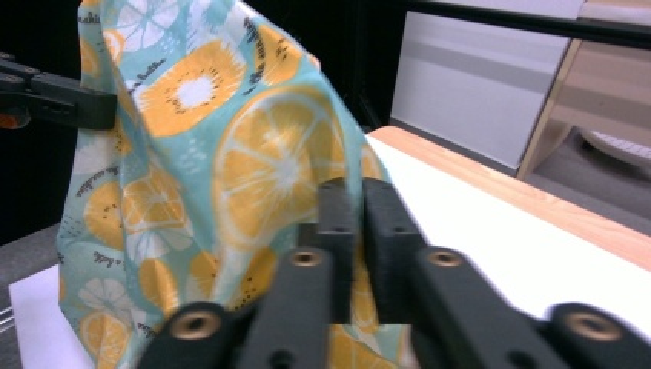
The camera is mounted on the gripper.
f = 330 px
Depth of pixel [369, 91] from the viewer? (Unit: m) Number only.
1.45

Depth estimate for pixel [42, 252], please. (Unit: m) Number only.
1.19

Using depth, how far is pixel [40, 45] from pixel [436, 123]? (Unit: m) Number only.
1.49

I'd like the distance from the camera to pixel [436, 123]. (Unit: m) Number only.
1.61

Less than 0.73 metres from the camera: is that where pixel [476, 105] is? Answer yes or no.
no

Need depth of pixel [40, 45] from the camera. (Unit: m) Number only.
0.88

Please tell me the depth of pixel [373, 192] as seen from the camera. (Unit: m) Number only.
0.10

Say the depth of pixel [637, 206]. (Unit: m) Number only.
1.30

